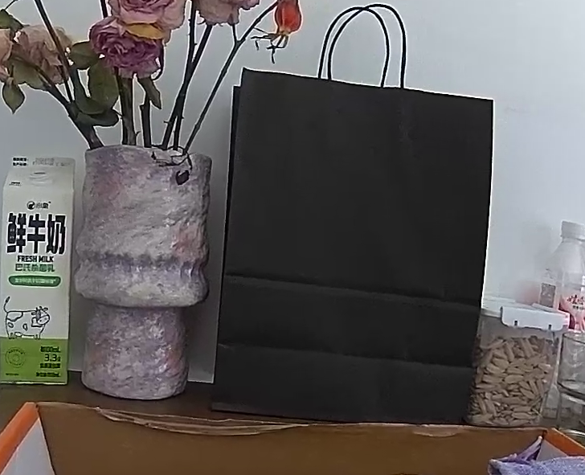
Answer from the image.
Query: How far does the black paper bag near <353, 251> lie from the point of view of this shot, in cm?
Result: ~56.6 centimetres
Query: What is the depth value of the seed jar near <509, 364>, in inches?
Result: ~23.0 inches
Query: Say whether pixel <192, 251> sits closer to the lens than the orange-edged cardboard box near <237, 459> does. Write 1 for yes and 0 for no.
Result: 0
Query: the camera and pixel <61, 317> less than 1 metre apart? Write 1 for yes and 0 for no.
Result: 1
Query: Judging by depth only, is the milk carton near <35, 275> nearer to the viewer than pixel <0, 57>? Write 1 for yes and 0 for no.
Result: 0
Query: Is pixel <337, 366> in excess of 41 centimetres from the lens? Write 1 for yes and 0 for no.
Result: 1
